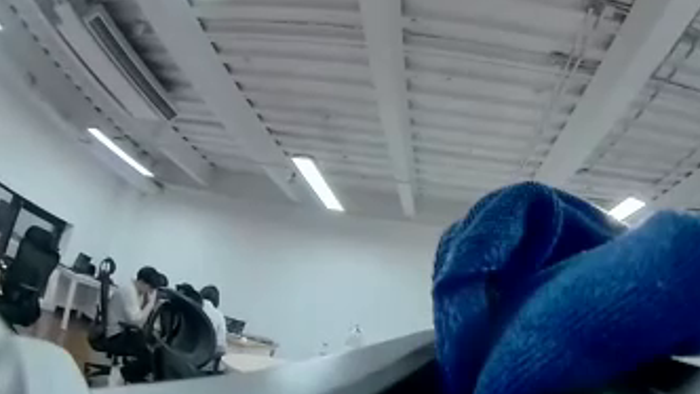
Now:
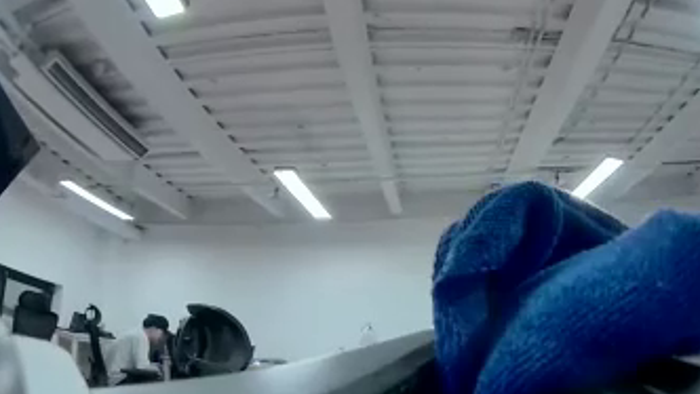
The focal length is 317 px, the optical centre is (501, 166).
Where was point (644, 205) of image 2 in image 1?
hidden
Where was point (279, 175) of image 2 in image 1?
[297, 162]
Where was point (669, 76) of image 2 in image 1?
out of view
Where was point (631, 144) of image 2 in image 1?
[657, 185]
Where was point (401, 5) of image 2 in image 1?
[439, 13]
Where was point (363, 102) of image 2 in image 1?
[389, 104]
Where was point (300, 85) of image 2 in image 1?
[331, 77]
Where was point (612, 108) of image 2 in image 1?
[642, 146]
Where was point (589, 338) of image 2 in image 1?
on the gripper
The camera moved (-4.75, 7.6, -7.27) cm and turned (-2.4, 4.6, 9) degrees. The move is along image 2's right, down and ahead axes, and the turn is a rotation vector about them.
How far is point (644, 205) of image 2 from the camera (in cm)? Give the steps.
Match in image 1: hidden, so can't triangulate
Depth by eye ≈ 445.6 cm
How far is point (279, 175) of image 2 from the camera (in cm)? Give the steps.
Match in image 1: (297, 162)
Lens distortion: too large to triangulate
Depth by eye ≈ 242.2 cm
